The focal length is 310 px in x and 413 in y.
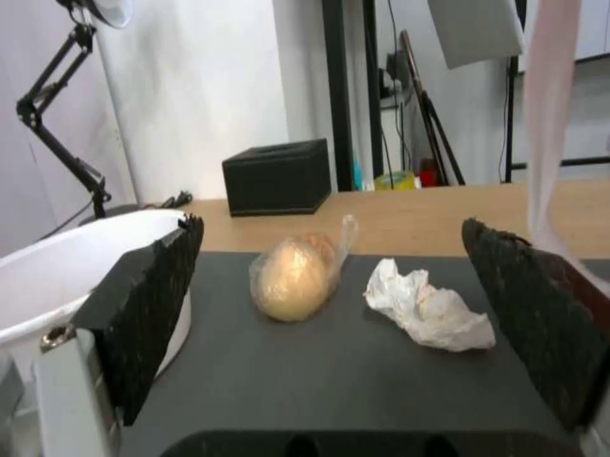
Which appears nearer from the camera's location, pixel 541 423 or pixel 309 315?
pixel 541 423

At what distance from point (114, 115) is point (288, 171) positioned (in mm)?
604

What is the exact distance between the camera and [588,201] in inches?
18.14

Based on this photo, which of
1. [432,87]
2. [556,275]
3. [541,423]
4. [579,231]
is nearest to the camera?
[556,275]

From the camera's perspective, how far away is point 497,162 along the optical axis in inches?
98.05

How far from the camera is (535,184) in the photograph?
0.458 ft

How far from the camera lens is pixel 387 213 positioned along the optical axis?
55.5 cm

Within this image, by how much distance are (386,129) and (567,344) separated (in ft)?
5.742

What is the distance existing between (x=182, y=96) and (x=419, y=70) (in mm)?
2227

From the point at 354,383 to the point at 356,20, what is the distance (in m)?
1.166

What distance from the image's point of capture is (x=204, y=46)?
2.449 feet

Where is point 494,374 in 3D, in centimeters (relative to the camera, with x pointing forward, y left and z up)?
(24.3, -14.8, -8.7)

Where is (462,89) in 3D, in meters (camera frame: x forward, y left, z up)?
(2.453, -1.240, 0.831)

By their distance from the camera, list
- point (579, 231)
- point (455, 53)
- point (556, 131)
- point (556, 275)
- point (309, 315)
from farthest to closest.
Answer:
point (455, 53) > point (579, 231) > point (309, 315) > point (556, 131) > point (556, 275)

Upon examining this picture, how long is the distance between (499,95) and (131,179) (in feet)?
8.402

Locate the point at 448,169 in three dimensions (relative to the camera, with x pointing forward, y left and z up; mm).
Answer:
(2558, -1174, 367)

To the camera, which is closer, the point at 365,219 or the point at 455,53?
the point at 365,219

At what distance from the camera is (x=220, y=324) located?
361mm

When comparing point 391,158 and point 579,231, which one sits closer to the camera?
point 579,231

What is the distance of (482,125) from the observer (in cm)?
246.5

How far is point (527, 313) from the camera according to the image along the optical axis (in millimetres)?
89

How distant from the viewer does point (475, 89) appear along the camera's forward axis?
2419mm

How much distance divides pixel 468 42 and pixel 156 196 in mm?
1535
